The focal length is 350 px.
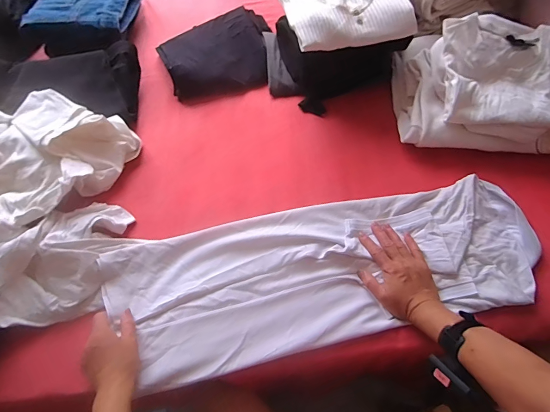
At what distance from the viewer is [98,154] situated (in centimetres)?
67.7

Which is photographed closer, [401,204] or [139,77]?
[401,204]

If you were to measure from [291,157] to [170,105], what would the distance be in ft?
0.962

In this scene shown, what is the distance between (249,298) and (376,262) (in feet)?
0.737

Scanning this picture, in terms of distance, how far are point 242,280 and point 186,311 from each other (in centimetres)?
10.5

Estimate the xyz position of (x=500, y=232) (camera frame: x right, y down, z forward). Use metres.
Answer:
(0.400, 0.048, 0.622)

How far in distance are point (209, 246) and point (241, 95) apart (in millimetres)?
355

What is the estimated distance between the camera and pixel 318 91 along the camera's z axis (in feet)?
2.488

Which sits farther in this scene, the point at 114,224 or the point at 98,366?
the point at 114,224

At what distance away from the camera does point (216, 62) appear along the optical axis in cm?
80.9

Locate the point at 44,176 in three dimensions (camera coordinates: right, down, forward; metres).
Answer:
(-0.400, -0.050, 0.624)

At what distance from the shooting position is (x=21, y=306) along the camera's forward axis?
582mm

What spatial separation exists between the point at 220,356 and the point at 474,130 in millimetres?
605

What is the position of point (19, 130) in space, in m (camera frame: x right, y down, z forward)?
(-0.461, -0.136, 0.651)

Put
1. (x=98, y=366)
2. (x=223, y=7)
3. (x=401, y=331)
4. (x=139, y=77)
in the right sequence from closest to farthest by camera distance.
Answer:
(x=98, y=366) → (x=401, y=331) → (x=139, y=77) → (x=223, y=7)

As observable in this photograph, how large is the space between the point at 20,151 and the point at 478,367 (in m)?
0.779

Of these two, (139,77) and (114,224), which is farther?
(139,77)

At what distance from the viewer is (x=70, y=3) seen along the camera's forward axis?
81.6 cm

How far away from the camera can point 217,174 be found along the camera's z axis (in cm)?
70.6

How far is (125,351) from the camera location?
52.2 cm

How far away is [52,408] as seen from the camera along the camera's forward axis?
3.414ft

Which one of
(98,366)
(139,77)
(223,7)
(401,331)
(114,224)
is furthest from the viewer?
(223,7)

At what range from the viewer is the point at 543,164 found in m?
0.669
